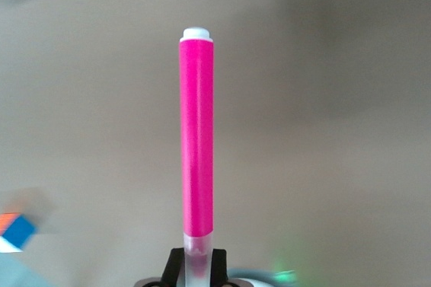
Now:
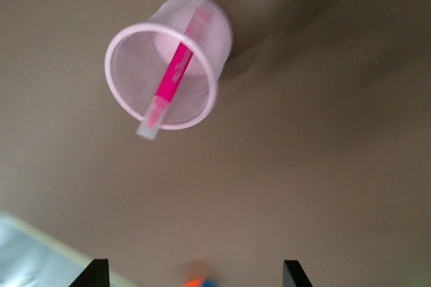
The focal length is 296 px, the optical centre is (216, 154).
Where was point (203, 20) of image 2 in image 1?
out of view
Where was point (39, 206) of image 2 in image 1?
out of view
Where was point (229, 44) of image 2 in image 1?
out of view
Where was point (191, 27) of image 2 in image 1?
out of view
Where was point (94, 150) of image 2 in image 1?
out of view
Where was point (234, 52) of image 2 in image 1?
out of view
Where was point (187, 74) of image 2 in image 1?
out of view
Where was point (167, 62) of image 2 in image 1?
out of view
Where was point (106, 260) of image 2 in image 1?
on the gripper
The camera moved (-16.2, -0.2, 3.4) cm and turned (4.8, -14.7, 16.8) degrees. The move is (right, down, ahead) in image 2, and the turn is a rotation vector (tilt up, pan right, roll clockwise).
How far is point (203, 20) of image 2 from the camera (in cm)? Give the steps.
Same point in image 1: out of view, so can't triangulate
Depth ≈ 23.4 cm
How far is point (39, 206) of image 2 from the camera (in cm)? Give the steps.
Same point in image 1: out of view, so can't triangulate
Depth ≈ 57.9 cm
